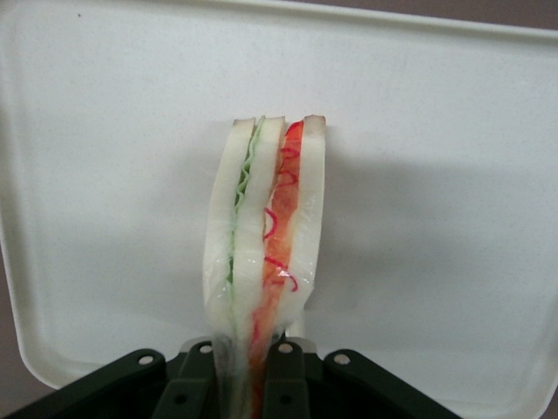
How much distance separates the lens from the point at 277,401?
0.280 ft

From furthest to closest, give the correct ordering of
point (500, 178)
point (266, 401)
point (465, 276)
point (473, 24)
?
point (465, 276), point (500, 178), point (473, 24), point (266, 401)

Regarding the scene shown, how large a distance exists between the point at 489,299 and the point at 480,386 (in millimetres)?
74

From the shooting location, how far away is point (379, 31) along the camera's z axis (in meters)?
0.178

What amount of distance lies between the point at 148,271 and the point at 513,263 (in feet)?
0.789

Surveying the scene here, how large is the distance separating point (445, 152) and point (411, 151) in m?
0.020

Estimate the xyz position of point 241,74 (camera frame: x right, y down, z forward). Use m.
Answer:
(-0.022, -0.077, 0.187)

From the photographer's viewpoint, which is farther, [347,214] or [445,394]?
[445,394]

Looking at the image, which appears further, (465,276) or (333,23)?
(465,276)

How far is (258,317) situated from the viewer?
12.4cm

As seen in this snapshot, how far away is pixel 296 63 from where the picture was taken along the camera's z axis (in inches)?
7.27

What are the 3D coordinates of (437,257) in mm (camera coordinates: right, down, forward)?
(101, 28, 218)

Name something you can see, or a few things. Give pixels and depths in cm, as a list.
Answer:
- sandwich [266, 253]: 13.3 cm

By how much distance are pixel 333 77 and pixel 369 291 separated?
5.40 inches

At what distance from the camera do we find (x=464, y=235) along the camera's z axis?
213 millimetres

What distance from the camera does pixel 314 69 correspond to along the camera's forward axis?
0.608ft

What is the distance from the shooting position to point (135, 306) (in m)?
0.237

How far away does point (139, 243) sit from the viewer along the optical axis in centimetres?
22.2
